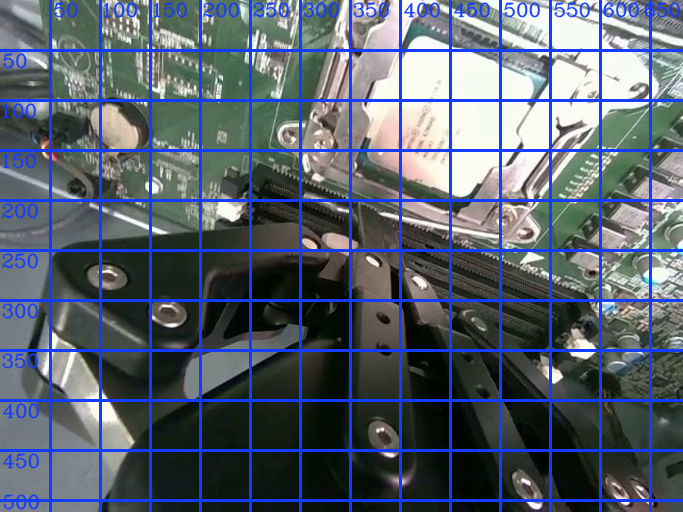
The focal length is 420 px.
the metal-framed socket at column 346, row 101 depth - 137 mm.
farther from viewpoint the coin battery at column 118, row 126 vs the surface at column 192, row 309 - The coin battery at column 118, row 126.
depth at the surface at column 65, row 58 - 157 mm.
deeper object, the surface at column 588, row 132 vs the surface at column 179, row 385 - The surface at column 588, row 132.
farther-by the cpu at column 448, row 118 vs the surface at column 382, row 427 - 67 mm.
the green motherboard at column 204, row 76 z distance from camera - 150 mm.
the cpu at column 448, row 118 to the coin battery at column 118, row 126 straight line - 124 mm.
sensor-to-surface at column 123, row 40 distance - 148 mm.
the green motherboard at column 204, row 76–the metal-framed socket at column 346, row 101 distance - 54 mm.
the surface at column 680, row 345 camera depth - 175 mm.
